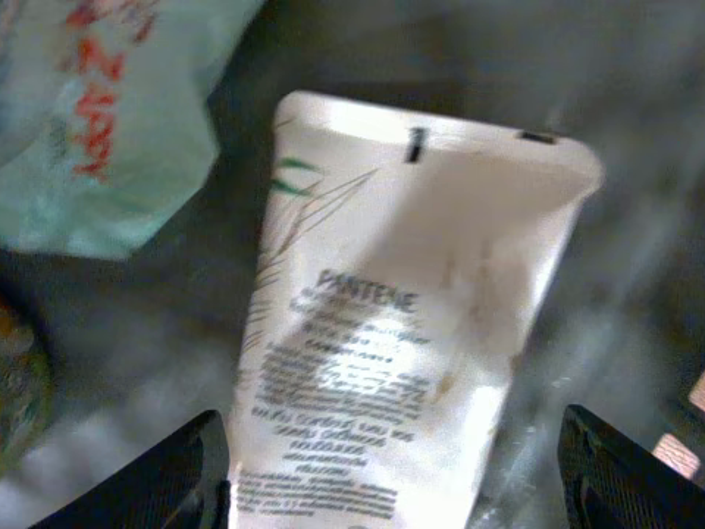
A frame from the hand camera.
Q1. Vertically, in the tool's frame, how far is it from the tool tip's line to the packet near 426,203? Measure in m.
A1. 0.036 m up

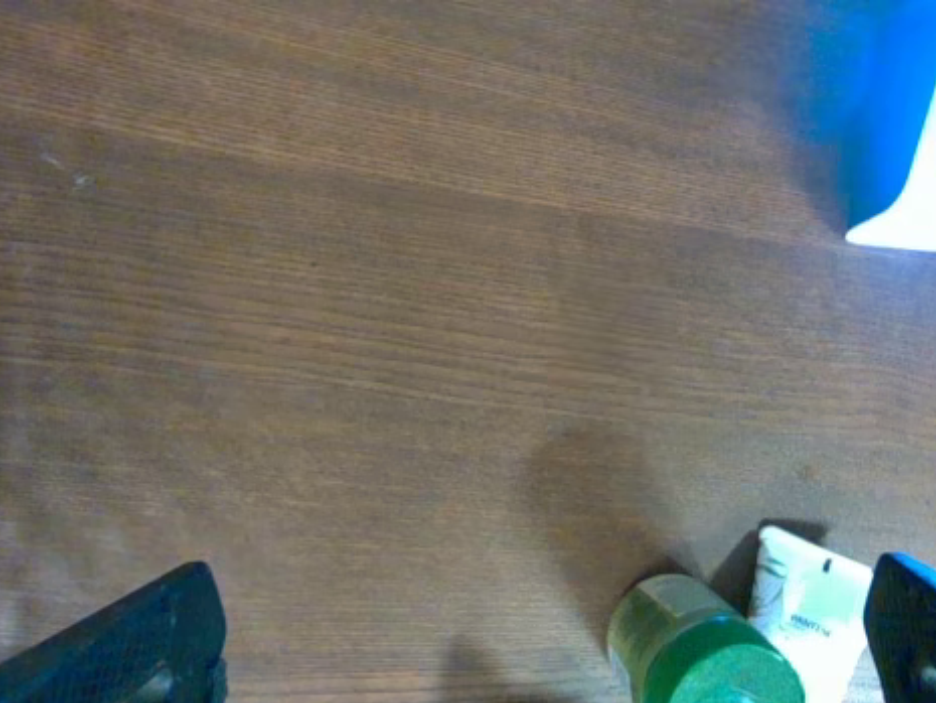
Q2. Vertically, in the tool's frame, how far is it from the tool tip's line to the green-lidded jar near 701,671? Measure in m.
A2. 0.162 m down

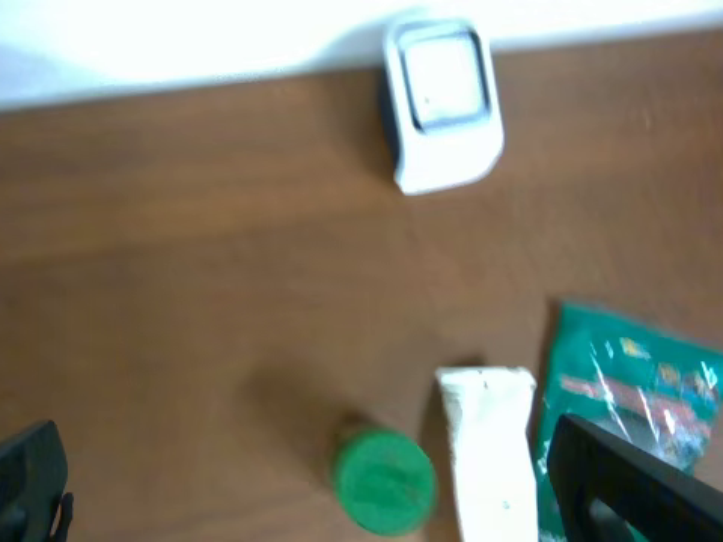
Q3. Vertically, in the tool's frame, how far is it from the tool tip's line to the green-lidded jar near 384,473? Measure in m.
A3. 0.195 m down

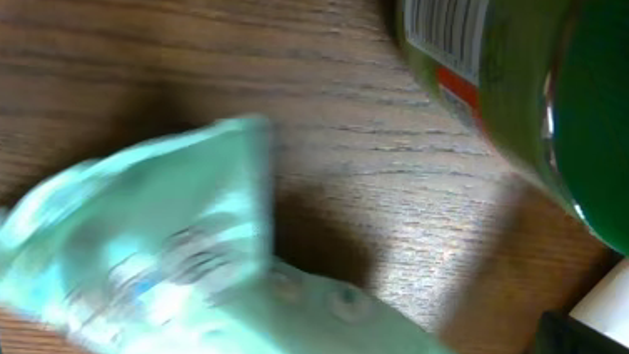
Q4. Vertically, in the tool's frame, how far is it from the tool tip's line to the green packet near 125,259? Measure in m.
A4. 0.010 m up

